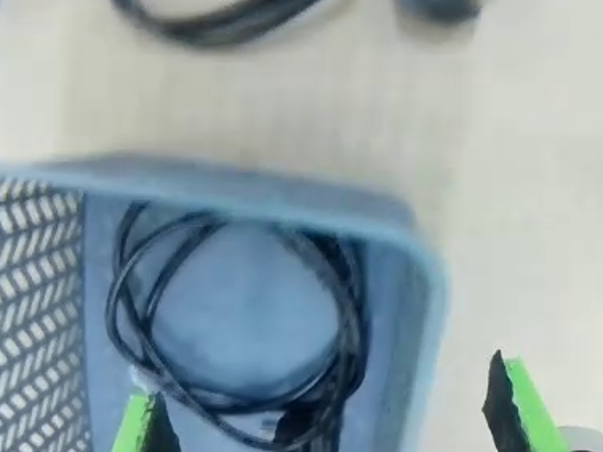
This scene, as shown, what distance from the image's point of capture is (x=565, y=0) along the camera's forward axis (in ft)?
0.89

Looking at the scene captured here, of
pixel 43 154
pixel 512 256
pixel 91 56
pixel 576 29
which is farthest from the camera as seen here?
pixel 43 154

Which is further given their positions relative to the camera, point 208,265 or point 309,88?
point 208,265

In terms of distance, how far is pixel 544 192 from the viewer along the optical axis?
29.8 cm

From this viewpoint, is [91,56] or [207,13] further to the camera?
[91,56]

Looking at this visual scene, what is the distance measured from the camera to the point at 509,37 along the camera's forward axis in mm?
283

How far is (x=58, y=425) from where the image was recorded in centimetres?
34.8

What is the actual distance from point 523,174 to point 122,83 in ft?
0.78

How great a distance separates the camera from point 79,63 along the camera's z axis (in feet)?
1.09

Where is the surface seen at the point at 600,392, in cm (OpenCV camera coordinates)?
(18.5, 10.3, 31.7)

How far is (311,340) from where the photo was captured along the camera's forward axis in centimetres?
34.2

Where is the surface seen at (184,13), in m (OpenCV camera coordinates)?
(-0.068, -0.121, 0.313)

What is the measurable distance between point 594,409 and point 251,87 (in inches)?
11.26

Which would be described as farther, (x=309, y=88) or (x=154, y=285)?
(x=154, y=285)

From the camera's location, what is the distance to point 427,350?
0.20 m

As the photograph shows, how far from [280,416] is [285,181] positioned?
0.16 m

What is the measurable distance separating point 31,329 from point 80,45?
0.17 metres

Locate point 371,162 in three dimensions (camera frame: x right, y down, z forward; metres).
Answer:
(0.038, -0.035, 0.313)

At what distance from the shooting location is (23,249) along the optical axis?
0.958ft

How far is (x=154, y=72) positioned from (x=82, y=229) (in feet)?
0.35

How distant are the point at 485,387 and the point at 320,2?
0.24m

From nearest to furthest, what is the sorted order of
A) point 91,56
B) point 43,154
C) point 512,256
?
point 512,256 → point 91,56 → point 43,154

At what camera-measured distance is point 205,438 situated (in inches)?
14.71
